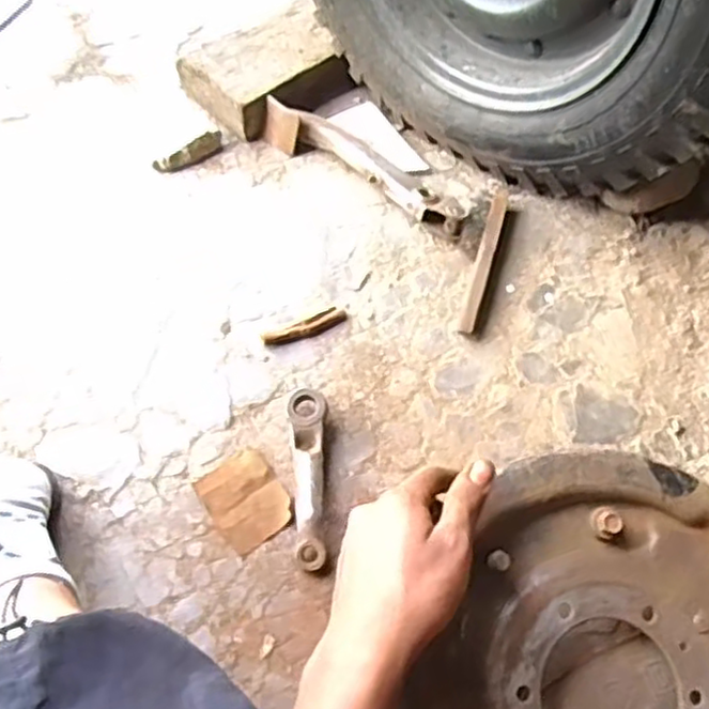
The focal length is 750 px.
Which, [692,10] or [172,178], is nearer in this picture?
[692,10]

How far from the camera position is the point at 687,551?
19.42 inches

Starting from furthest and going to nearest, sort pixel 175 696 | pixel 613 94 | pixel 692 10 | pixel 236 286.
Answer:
pixel 236 286 → pixel 613 94 → pixel 692 10 → pixel 175 696

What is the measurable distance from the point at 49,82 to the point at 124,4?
0.188m

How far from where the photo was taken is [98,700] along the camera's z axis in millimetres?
481

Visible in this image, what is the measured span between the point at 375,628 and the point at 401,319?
0.546 m

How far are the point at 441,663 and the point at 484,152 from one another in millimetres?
692

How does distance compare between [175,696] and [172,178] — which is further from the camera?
[172,178]

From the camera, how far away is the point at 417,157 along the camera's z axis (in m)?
1.037

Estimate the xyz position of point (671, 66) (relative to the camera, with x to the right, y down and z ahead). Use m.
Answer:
(0.313, -0.284, 0.737)

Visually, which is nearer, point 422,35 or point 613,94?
point 613,94

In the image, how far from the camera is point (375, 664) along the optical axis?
369 mm

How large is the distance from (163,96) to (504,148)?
19.36 inches

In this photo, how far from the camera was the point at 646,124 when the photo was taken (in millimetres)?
797

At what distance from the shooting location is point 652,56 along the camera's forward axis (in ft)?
2.449

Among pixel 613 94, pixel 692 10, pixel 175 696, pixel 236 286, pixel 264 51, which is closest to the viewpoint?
pixel 175 696

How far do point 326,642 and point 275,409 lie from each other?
0.450 metres

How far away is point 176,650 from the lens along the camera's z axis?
0.545 metres

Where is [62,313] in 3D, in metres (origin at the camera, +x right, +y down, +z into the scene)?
(-0.348, -0.048, 0.895)

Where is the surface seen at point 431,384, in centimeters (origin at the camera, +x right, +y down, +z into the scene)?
(8.8, 3.4, 84.8)

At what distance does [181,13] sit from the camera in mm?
1165

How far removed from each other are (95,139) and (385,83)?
15.82 inches

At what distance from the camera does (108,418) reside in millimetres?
820
